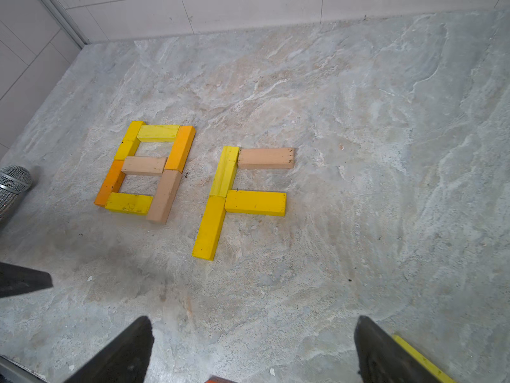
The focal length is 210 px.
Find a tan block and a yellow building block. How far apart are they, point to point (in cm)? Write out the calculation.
Tan block: at (158, 213), depth: about 35.1 cm
Yellow building block: at (228, 162), depth: about 36.1 cm
Difference across the image: about 13.8 cm
Depth difference = 36.1 - 35.1 = 1.0 cm
Distance = sqrt(difference across the image^2 + depth difference^2) = sqrt(13.8^2 + 1.0^2) = 13.8 cm
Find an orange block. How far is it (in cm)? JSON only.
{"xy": [115, 176], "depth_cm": 41.0}
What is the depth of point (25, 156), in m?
0.526
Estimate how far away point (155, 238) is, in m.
0.351
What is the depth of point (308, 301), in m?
0.267
